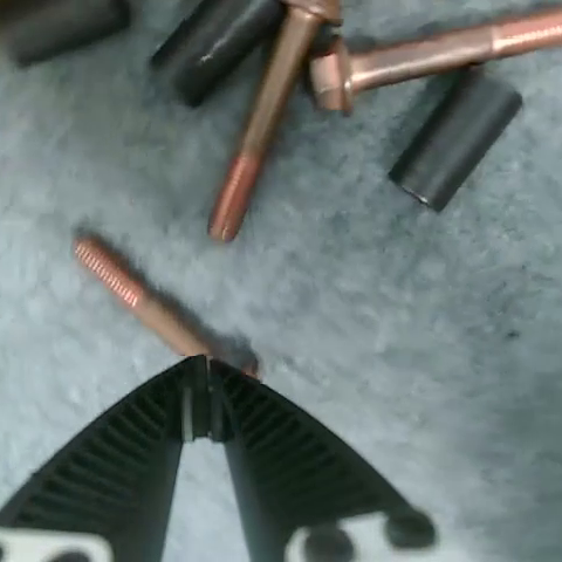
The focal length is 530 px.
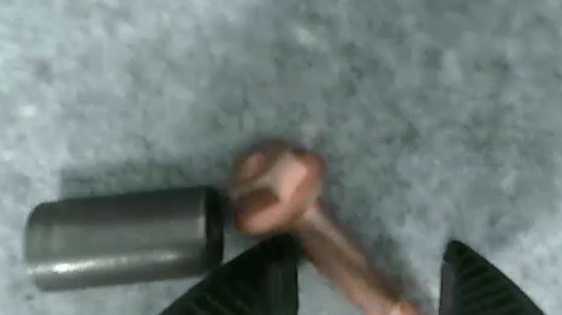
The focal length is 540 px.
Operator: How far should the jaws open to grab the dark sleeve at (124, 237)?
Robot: Approx. 19 mm.
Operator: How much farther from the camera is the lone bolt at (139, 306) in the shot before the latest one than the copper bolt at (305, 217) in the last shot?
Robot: 54 mm.
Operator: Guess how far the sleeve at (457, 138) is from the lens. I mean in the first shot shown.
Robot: Approx. 136 mm.
